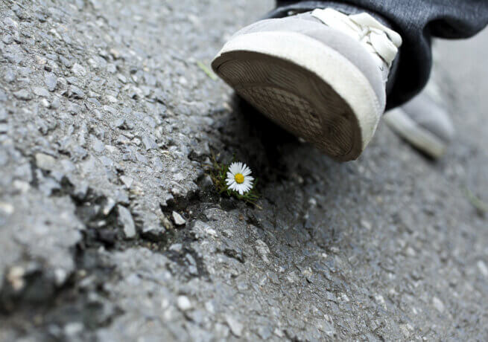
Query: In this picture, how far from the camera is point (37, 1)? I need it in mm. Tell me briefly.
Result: Roughly 408 millimeters from the viewpoint.
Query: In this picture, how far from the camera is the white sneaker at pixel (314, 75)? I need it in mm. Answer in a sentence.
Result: Its depth is about 320 millimeters.
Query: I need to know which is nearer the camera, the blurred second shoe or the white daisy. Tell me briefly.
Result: The white daisy, it seems.
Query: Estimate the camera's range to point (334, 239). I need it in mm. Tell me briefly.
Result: Maybe 435 millimeters.
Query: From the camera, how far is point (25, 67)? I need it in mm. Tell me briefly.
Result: Depth: 360 millimeters.
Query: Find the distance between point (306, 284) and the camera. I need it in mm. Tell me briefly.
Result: Estimated at 379 millimeters.
